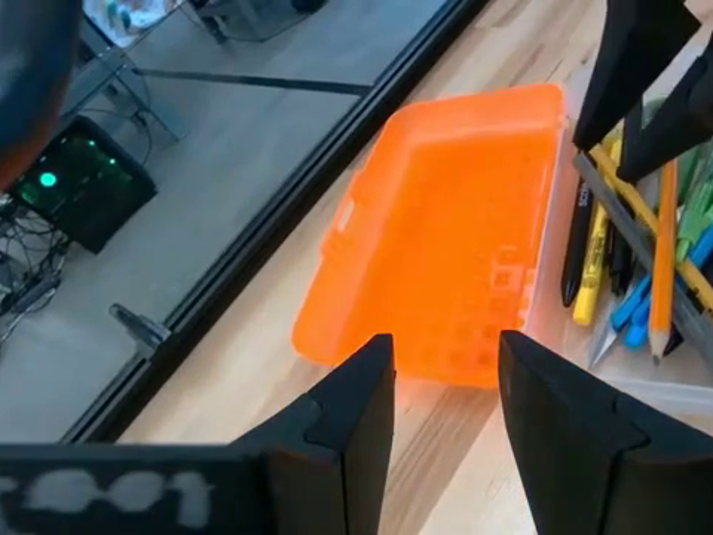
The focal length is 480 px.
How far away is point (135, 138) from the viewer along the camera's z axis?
292.9 centimetres

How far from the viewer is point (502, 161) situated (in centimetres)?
33.0

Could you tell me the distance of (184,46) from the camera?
150.80 inches

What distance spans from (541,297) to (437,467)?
9.8 centimetres

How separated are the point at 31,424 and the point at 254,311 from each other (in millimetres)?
1991

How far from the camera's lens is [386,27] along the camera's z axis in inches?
98.19

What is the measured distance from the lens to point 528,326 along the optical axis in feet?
0.70

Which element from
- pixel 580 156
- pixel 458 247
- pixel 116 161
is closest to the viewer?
pixel 580 156

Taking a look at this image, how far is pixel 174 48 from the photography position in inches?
155.10

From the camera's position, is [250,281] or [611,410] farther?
[250,281]

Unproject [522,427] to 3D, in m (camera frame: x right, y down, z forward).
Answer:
(0.031, 0.030, 0.086)

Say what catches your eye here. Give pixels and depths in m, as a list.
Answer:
- orange pencil (664, 244): 0.209 m

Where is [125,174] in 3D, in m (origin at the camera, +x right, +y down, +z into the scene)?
(-1.125, -0.455, 2.486)

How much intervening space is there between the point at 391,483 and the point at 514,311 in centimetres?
11.2

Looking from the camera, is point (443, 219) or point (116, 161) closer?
point (443, 219)

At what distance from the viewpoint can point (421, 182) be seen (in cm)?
35.6

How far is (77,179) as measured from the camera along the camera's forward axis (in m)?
2.40

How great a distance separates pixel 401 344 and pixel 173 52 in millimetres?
4238
